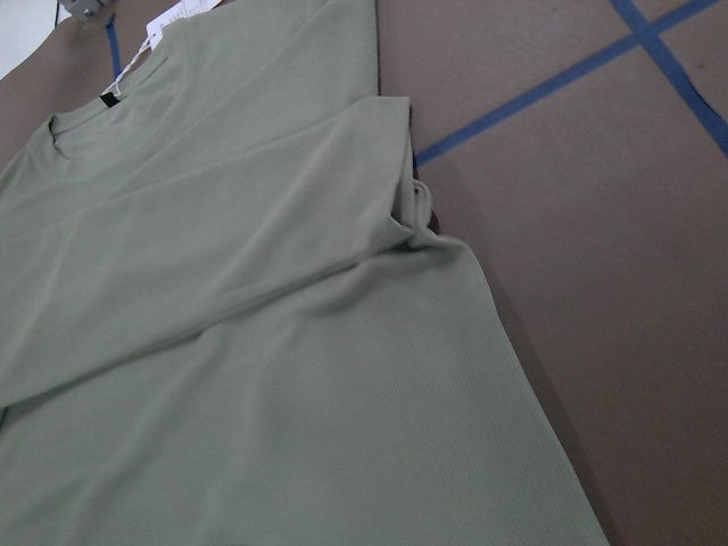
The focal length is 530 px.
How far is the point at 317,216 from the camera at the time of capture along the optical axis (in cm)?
37.3

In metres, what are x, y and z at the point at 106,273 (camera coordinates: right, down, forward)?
(-0.224, 0.002, 0.455)

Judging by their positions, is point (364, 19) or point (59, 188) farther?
point (59, 188)

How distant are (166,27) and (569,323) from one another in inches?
18.66

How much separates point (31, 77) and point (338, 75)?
42.2cm

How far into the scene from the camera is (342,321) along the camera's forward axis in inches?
13.56

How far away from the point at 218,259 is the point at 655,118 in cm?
30.9

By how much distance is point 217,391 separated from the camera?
1.212 feet

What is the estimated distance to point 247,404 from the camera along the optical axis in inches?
14.03

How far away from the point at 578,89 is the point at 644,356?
0.545 ft

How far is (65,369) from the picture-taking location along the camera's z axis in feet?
1.447

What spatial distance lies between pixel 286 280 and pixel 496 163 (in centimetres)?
16.2

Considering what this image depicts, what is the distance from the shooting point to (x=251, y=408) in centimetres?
35.3

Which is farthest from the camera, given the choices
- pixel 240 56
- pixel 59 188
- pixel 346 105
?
pixel 59 188

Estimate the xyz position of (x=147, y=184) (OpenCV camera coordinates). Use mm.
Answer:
(-193, -77, 466)

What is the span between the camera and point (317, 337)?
13.70 inches

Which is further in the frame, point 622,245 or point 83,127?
point 83,127

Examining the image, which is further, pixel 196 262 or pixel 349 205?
pixel 196 262

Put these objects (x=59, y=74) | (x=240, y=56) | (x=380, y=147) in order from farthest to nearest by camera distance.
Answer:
(x=59, y=74)
(x=240, y=56)
(x=380, y=147)

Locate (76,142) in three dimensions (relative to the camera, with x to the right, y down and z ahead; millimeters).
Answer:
(-293, -131, 533)

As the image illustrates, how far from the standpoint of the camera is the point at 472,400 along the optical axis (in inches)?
11.73

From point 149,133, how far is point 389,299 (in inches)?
11.83

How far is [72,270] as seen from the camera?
18.68 inches
